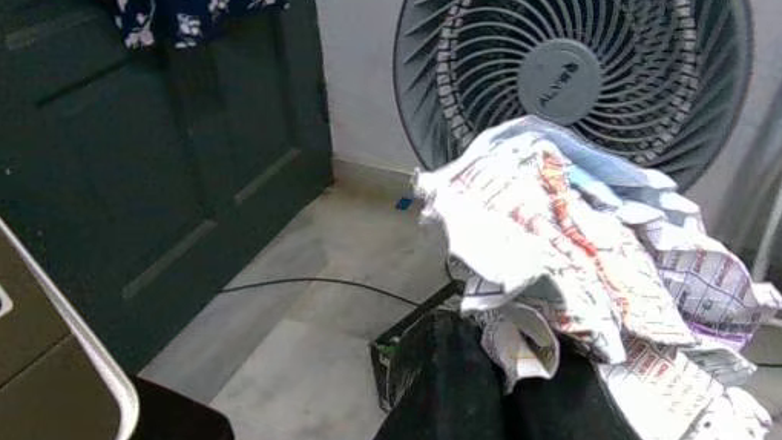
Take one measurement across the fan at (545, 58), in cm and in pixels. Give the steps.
Physical size ≈ 25.3 cm
Edges: (394, 58), (750, 58)
Apparent size = 750 − 394 = 356 px
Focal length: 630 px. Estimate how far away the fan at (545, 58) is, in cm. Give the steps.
Distance = focal length × physical size / apparent size = 630 × 25.3 / 356 = 44.8 cm
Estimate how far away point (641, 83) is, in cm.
45.3
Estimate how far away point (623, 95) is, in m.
0.457
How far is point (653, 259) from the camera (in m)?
0.106
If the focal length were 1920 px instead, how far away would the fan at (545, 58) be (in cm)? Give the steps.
Distance = focal length × physical size / apparent size = 1920 × 25.3 / 356 = 136.4 cm
